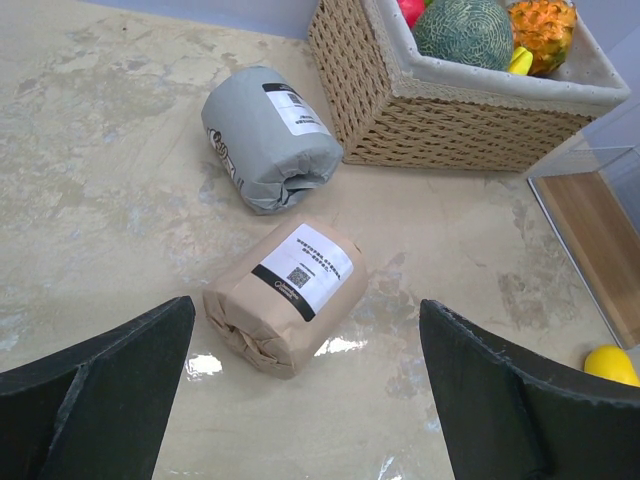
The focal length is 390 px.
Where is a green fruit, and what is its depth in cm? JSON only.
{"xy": [467, 32], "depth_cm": 40.5}
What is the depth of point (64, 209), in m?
0.37
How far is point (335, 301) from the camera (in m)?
0.32
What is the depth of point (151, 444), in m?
0.11
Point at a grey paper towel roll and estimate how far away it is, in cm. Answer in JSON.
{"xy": [278, 152], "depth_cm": 36.7}
